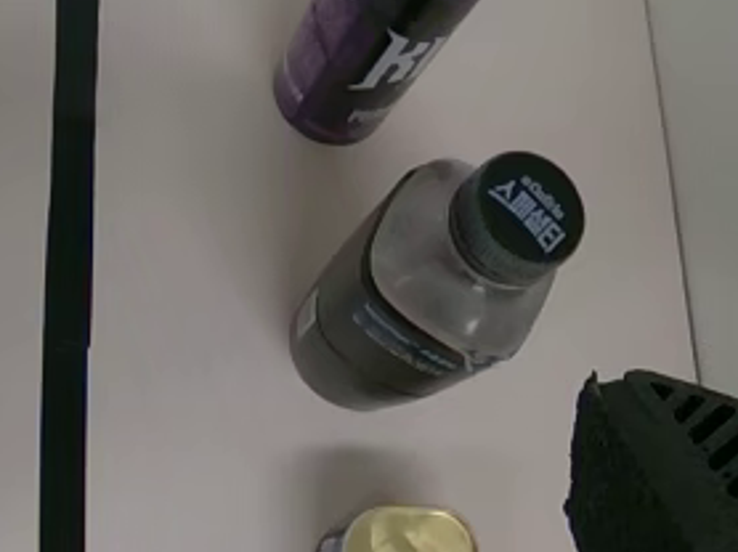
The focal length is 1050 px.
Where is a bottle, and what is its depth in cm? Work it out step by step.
Location: (434, 293)
Edge pixels: (367, 218), (516, 349)
Apparent size = sqrt((516 - 367)^2 + (349 - 218)^2) = 198 px
Physical size ≈ 6.9 cm
Depth = focal length * physical size / apparent size = 1050 * 6.9 / 198 = 36.6 cm
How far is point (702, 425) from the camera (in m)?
0.101
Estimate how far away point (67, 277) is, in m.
0.446
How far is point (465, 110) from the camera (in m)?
0.528
